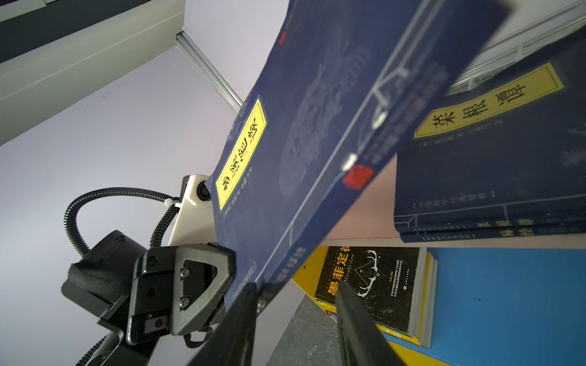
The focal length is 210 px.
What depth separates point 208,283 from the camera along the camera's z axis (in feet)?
0.609

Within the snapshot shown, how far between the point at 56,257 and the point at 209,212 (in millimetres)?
614

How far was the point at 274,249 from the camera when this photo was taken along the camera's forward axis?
101 millimetres

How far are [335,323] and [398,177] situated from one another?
2.020 feet

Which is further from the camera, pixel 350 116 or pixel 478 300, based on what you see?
pixel 478 300

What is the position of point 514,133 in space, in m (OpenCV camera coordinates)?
(0.147, -0.027, 0.138)

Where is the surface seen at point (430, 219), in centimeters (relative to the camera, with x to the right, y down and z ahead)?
(9.5, 2.9, 14.6)

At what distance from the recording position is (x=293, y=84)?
0.364 feet

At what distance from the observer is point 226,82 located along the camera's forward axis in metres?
0.757

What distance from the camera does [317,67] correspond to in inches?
3.60

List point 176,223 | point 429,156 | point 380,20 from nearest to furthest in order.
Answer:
1. point 380,20
2. point 429,156
3. point 176,223

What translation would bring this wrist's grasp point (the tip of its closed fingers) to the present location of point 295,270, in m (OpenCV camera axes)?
(0.001, -0.010, 0.001)

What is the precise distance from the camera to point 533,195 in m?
0.113

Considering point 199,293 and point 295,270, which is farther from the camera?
point 199,293

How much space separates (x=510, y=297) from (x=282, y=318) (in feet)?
2.179

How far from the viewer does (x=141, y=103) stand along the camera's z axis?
0.647m

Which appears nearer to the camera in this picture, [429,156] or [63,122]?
[429,156]

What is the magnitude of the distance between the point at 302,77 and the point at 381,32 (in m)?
0.048

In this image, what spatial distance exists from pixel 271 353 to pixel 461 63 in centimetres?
90.4

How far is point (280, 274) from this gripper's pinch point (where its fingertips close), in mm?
10

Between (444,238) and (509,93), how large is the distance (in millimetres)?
116

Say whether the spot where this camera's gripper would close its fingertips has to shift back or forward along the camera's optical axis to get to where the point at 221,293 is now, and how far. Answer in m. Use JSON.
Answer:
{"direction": "forward", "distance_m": 0.054}

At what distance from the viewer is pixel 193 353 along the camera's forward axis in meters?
0.632

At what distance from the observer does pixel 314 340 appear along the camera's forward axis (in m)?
0.635

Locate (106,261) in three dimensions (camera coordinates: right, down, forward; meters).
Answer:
(-0.198, 0.083, 0.213)

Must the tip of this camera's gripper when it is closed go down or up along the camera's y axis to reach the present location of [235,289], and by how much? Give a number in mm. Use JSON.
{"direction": "down", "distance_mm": 21}

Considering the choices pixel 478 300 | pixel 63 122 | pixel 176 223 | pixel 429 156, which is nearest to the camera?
pixel 429 156
